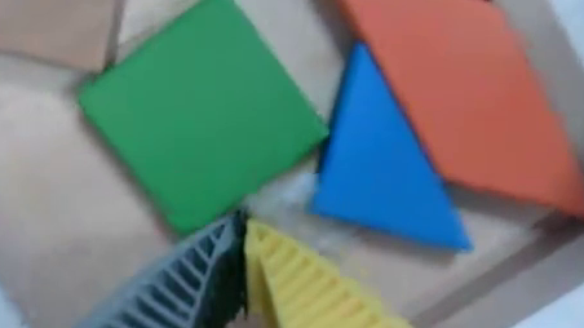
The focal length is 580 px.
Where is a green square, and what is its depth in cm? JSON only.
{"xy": [202, 107], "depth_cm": 11.4}
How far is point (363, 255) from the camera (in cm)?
12.5
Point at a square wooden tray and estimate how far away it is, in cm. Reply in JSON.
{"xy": [556, 79], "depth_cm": 11.6}
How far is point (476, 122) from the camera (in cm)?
11.5
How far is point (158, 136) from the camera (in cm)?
11.5
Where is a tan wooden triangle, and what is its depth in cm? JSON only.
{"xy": [47, 1], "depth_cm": 11.4}
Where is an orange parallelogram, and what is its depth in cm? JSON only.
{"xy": [459, 87], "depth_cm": 11.4}
